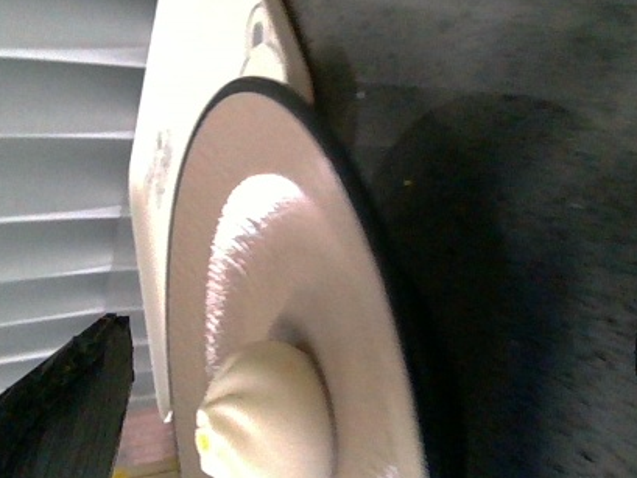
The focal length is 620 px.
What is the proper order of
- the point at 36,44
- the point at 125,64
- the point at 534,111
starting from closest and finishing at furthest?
the point at 534,111
the point at 36,44
the point at 125,64

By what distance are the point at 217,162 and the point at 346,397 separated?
101mm

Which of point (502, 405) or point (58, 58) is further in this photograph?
point (58, 58)

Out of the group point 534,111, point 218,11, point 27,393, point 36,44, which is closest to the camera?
point 27,393

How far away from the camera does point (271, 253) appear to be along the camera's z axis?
23.1 centimetres

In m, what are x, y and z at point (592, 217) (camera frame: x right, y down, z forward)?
(0.060, -0.005, 0.136)

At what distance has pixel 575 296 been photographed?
14.2 centimetres

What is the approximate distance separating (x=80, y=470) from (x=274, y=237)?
146mm

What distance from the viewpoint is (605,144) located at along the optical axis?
13.1cm

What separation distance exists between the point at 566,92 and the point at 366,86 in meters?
0.093

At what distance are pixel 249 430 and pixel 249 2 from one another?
0.216 metres

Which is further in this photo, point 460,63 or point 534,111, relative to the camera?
point 460,63

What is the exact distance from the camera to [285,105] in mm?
161

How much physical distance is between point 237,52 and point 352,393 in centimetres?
21.8

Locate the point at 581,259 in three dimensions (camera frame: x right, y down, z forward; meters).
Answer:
(0.059, 0.004, 0.139)

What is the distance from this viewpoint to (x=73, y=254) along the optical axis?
88.2 centimetres

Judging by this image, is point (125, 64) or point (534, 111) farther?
point (125, 64)

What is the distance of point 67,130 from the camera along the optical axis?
0.650m

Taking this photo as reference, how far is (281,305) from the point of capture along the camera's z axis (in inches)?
9.13

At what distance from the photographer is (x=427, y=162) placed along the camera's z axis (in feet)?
0.625

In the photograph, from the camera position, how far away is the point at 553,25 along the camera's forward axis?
0.141 metres

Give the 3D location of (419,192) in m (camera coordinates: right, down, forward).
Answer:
(0.032, -0.015, 0.195)

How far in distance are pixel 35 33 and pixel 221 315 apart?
0.397 m
